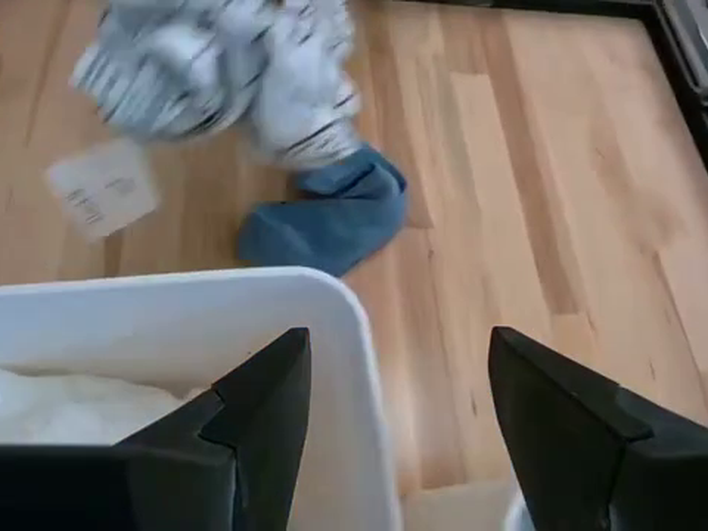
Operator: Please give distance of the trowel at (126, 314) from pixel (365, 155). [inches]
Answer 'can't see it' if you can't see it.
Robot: can't see it
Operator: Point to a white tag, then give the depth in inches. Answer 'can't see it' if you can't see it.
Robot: (99, 188), 15.4 in
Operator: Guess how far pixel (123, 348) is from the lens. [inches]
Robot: The depth is 7.3 in.
